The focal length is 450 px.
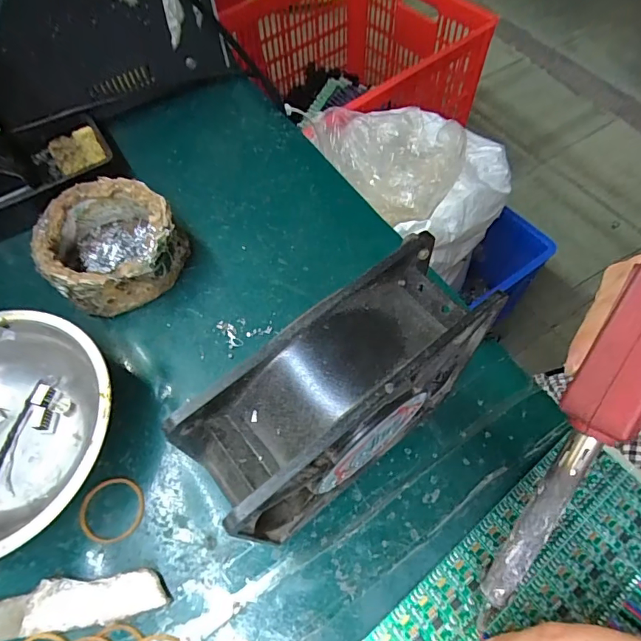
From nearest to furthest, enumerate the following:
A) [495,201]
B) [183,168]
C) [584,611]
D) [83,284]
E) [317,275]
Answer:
[584,611]
[83,284]
[317,275]
[183,168]
[495,201]

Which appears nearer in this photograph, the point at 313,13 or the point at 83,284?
the point at 83,284

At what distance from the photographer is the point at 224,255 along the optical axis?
0.315 meters

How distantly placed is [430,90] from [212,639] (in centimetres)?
120.2

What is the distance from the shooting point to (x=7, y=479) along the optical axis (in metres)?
0.246

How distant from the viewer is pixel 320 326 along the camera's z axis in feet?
0.501

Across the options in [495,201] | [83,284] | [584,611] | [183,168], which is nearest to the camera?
[584,611]

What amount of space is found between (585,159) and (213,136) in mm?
1491

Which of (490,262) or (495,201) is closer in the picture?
(495,201)

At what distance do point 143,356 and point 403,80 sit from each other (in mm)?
935

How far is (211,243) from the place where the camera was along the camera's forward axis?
32.0 cm

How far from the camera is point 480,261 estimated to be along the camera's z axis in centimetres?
112.0

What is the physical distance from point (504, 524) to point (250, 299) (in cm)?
19.4

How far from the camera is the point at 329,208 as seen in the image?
0.329 meters

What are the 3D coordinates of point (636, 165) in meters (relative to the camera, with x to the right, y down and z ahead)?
(0.989, -0.487, 1.409)

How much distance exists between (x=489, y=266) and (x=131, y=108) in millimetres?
961

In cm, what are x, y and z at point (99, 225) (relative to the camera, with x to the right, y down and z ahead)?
(-15.9, -6.8, 32.3)

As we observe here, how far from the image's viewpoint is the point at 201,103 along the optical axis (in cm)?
38.2

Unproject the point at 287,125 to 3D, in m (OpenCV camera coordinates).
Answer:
(-0.027, -0.161, 0.372)

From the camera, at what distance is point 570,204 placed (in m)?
1.354

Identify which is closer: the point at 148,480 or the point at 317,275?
the point at 148,480

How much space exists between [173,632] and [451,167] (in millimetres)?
722

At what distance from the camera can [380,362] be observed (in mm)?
147
